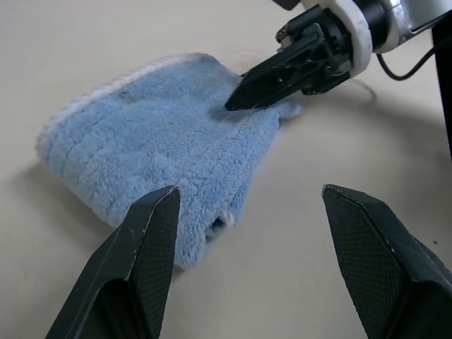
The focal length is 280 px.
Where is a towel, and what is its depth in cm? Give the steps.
Pixel: (156, 128)
Edge pixels: (88, 94), (247, 190)
Span in pixels = sqrt((247 - 88)^2 + (190 - 94)^2) = 186 px
Actual span ≈ 11.5 cm
Distance = focal length * actual span / span in pixels = 280 * 11.5 / 186 = 17.3 cm
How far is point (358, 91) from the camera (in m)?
0.308
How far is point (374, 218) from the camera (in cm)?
7.2
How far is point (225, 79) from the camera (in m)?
0.233
